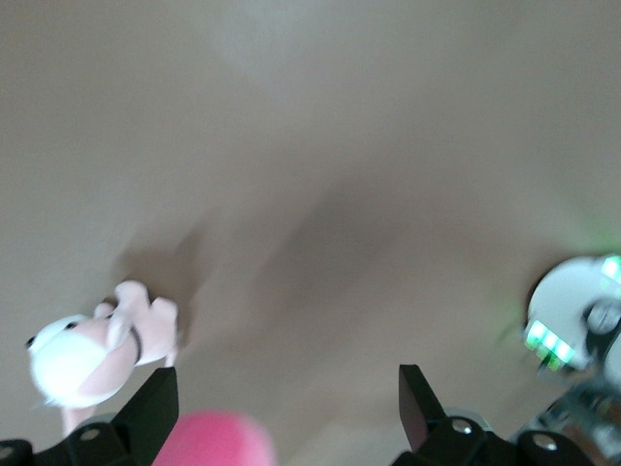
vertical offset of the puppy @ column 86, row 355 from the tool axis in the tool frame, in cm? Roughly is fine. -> 10cm down.
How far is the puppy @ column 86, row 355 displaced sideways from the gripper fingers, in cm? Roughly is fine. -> 24cm to the left.
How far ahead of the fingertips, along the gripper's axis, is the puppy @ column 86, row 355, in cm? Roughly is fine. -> 24cm.
